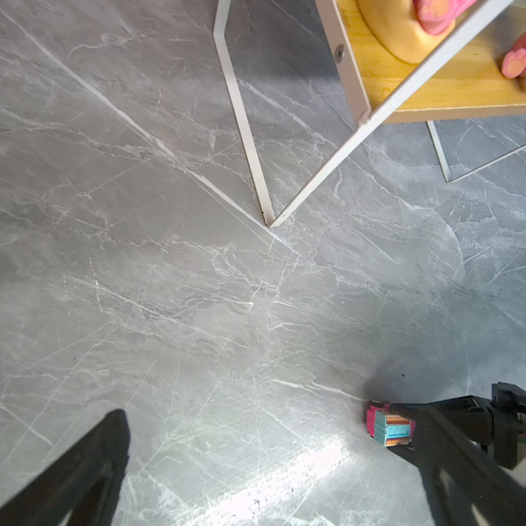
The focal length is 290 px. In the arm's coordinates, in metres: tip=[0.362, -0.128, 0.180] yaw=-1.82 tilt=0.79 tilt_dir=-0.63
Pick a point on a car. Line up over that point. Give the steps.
Car: pixel (392, 428)
Where the gripper would land: (198, 374)
Offset right in the image ≈ 0.169 m
Offset up in the image ≈ -0.046 m
Image right, in the arm's axes = (cos(yaw), sin(yaw)) = (cos(-1.82), sin(-1.82)) = (-0.247, -0.969)
Image up, in the arm's axes = (-sin(yaw), cos(yaw)) = (0.969, -0.247)
Move = offset right × image right + offset up × image up = 0.169 × (-0.247, -0.969) + (-0.046) × (0.969, -0.247) = (-0.086, -0.152) m
New position = tip + move = (0.362, -0.128) + (-0.086, -0.152) = (0.276, -0.280) m
Length of the move = √((-0.086)² + (-0.152)²) = 0.175 m
Lined up before moving (within 0.02 m)? 0.175 ≥ 0.02, so no
